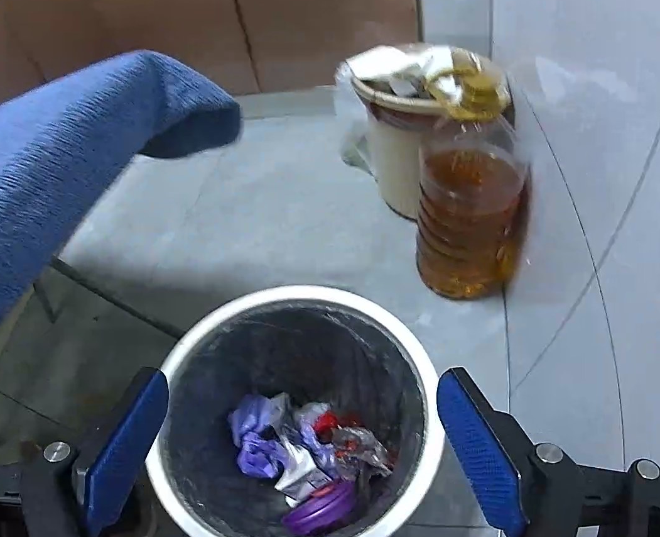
Say which is nearer to the lens: the spot at pixel 187,275 or the spot at pixel 425,323. Answer in JSON. Answer: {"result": "spot at pixel 425,323"}
Say which is nearer to the lens: the spot at pixel 367,503 or the spot at pixel 317,128. Answer in JSON. Answer: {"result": "spot at pixel 367,503"}
Say which is nearer to the lens: the spot at pixel 17,61 or the spot at pixel 181,107. Answer in JSON. Answer: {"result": "spot at pixel 181,107"}
Length of the straight line joining the spot at pixel 317,128 and the spot at pixel 181,107, in cm? Answer in JSON. Answer: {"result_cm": 71.1}
Range to the spot at pixel 452,345, in cm? Answer in JSON. Answer: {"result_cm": 58.1}
how far is the spot at pixel 425,323 from the spot at pixel 17,61 in real life
I need it in cm. Answer in JSON. Answer: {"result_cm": 108.2}
Give the 3D distance separating the spot at pixel 187,275 and the spot at pixel 367,503. I need it in cm. Answer in JSON. Answer: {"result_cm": 55.9}
